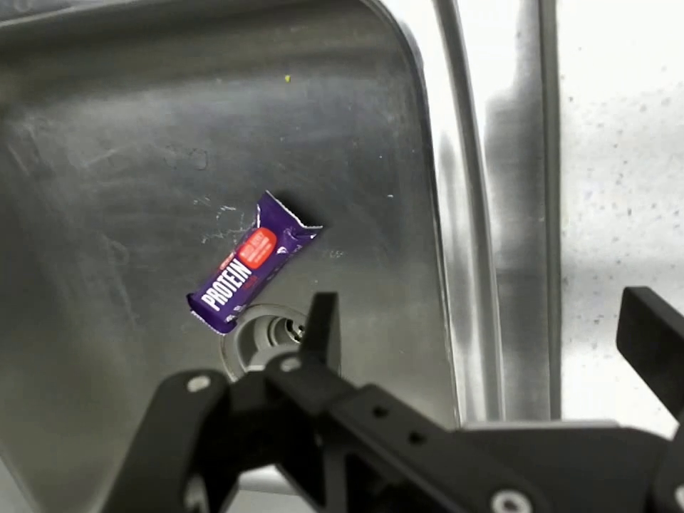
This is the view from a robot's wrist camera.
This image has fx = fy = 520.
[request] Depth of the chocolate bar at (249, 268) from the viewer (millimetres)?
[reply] around 409 mm
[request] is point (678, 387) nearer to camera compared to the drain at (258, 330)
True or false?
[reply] true
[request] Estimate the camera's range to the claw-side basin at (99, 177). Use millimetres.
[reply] around 432 mm
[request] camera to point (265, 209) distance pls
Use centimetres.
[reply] around 38.5 cm
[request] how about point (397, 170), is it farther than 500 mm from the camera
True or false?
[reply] false
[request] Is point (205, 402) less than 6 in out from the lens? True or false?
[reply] true
